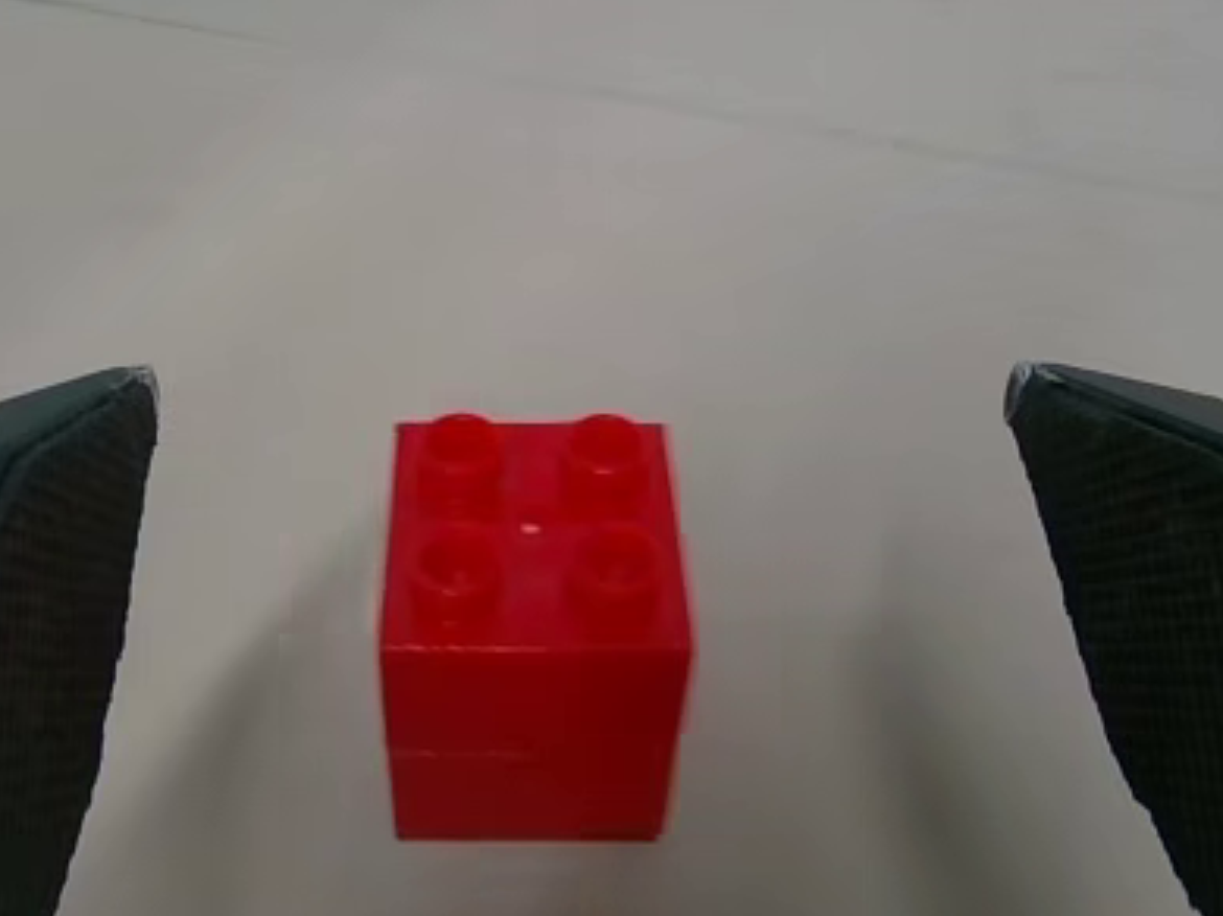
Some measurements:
length the red cube please
(A) 4 cm (B) 1 cm (C) 3 cm (D) 2 cm
-> (A) 4 cm
what is distance of the red cube to the camera
(A) 7 cm (B) 11 cm (C) 18 cm
-> (B) 11 cm
What would you say the width of the red cube is?
(A) 5 cm (B) 3 cm
-> (B) 3 cm
